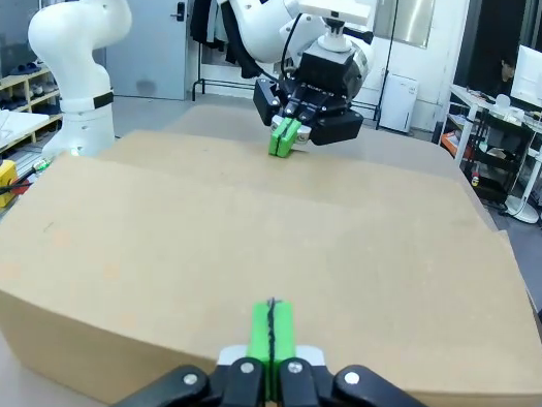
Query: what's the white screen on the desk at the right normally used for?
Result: it's for showing what a computer is doing.
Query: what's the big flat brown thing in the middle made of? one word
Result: cardboard
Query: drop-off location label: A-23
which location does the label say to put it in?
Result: location A-23
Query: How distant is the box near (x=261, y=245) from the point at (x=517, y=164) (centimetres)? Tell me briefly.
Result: It's about 274.8 cm.
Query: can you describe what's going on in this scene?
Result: it looks like a robotics lab or workshop, with a large brown surface filling most of the view. a gripper with green fingers pokes in from the bottom, and a white robot arm with a similar gripper reaches in from the far side. behind that there's a door, some hanging clothes, shelves and a desk with a monitor.
